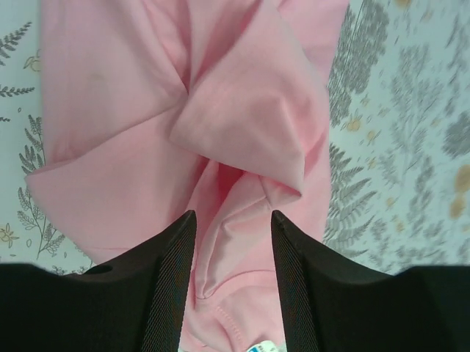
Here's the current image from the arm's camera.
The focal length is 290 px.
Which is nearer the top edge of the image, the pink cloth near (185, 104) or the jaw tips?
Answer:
The pink cloth near (185, 104) is closer to the top edge than the jaw tips.
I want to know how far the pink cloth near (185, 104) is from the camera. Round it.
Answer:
That's 0.22 metres.
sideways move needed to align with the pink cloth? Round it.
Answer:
Close to 0.04 metres left.
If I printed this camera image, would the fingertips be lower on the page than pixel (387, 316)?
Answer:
No.
